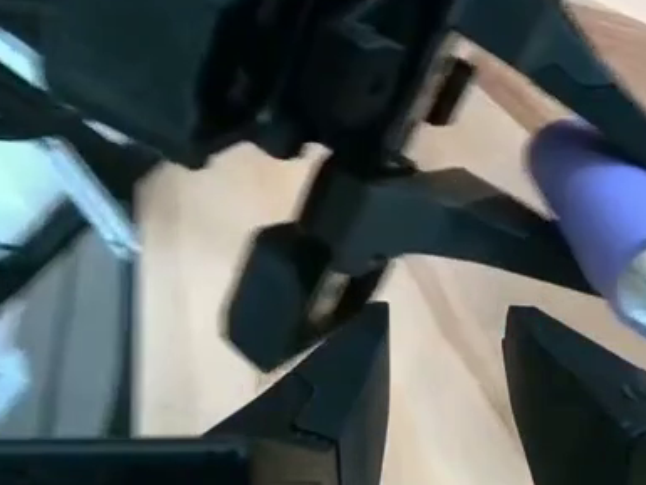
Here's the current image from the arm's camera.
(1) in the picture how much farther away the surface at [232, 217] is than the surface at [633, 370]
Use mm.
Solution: about 385 mm
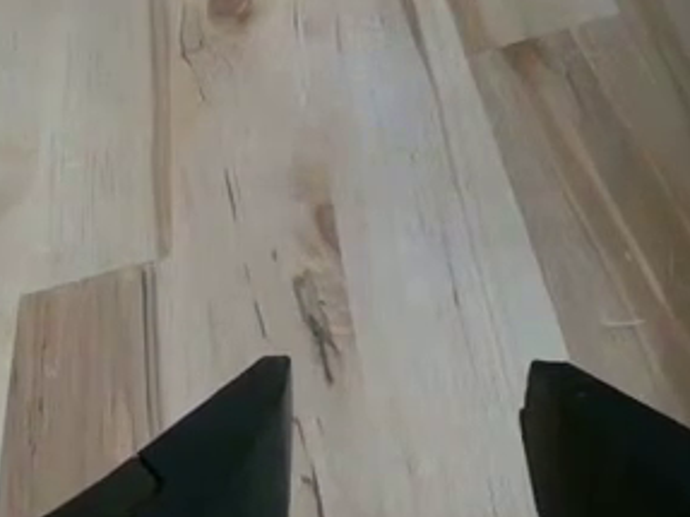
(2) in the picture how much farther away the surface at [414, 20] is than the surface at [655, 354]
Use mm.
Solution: about 74 mm
